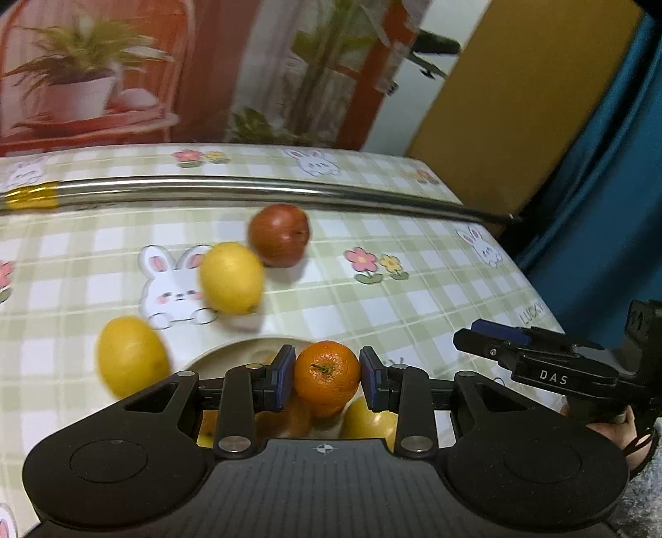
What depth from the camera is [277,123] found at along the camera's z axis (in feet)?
2.110

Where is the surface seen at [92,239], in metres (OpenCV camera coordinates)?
(-0.232, -0.037, 0.236)

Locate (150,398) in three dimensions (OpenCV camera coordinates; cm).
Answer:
(-5.5, 3.8, 7.9)

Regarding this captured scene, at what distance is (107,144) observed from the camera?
18.19 inches

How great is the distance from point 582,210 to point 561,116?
21.1 centimetres

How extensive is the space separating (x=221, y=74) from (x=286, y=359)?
1.980ft

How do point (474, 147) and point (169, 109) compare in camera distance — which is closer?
point (169, 109)

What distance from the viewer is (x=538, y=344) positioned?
0.791ft

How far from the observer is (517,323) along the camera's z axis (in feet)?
1.281

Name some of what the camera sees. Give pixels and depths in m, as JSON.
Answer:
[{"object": "red apple", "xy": [279, 233], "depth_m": 0.265}, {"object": "small orange mandarin", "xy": [327, 374], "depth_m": 0.130}, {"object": "long steel rod", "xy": [248, 190], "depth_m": 0.335}, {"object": "pale bowl", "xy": [231, 351], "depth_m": 0.205}]

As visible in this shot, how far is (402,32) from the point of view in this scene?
551 mm

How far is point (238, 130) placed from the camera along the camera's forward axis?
0.616 m

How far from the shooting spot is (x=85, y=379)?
163 mm

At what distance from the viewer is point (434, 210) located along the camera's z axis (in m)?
0.476

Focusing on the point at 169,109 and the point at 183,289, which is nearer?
the point at 183,289

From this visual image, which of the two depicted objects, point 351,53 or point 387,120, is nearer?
point 351,53

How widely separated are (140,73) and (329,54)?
397 millimetres

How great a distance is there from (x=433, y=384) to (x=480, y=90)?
677mm
